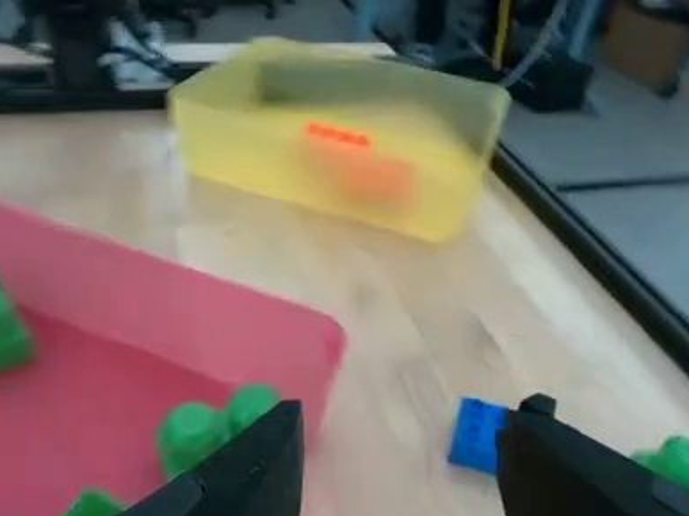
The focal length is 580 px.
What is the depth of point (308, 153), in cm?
43.6
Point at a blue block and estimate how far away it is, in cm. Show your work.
Pixel: (478, 415)
Edge pixels: (471, 466), (484, 402)
Apparent size = √((484 - 471)² + (466 - 402)²) = 65 px
True size ≈ 3.5 cm
Depth = focal length · true size / apparent size = 580 · 3.5 / 65 = 31.2 cm
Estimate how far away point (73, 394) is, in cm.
31.5
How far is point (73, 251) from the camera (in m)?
0.317
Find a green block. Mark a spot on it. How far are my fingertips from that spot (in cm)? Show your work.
Where the fingertips would meet: pixel (396, 421), depth ≈ 10.9 cm
Green block: pixel (193, 435), depth ≈ 25.8 cm
Ahead = object depth - fingertip depth = 25.8 - 10.9 = 14.9 cm
Right of the fingertips ≈ -7.7 cm
Down from the fingertips ≈ 3.2 cm
Distance = √(ahead² + right² + down²) = √(14.9² + (-7.7)² + 3.2²) = 17.1 cm
